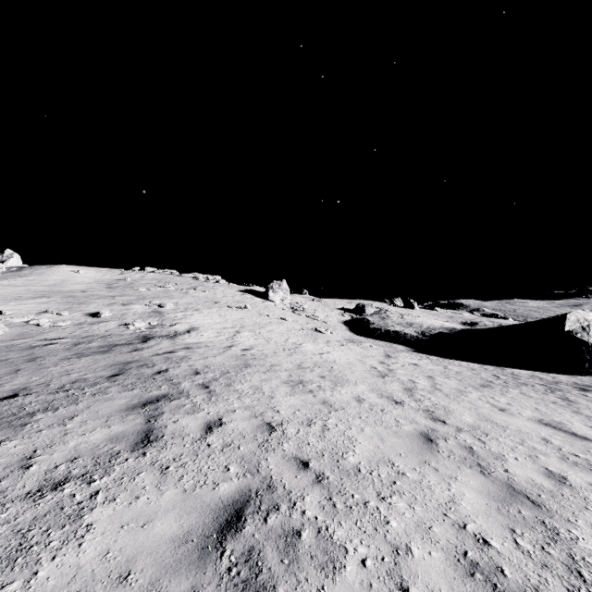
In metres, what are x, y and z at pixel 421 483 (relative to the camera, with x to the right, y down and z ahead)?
(1.81, 2.71, 4.28)

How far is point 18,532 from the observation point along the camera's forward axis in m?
3.04

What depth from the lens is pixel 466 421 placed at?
711 cm

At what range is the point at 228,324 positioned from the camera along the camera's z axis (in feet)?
72.2

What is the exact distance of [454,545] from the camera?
10.3 ft

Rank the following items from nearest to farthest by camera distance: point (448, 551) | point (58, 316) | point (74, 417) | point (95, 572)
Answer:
point (95, 572) < point (448, 551) < point (74, 417) < point (58, 316)

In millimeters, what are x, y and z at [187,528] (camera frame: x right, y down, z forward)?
(-1175, 2516, 3201)

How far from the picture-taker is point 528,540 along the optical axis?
10.9 ft

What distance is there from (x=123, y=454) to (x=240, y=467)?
6.02 feet

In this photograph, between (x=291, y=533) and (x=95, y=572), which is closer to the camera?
(x=95, y=572)

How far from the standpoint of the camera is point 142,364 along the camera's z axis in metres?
9.77

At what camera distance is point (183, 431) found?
5.34 m

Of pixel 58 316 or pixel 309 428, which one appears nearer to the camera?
pixel 309 428

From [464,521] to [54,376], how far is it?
991cm

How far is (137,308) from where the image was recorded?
2273 cm

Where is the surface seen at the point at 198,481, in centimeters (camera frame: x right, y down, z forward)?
(-131, 250, 399)

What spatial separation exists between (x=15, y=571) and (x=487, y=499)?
5.32 metres

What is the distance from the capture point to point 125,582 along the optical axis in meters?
2.59

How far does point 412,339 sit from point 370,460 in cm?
2511

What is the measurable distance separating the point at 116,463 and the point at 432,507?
4.37m

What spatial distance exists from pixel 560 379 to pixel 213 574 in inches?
955

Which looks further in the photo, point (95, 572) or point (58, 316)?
point (58, 316)

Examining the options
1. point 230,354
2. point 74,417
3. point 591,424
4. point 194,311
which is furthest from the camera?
point 194,311
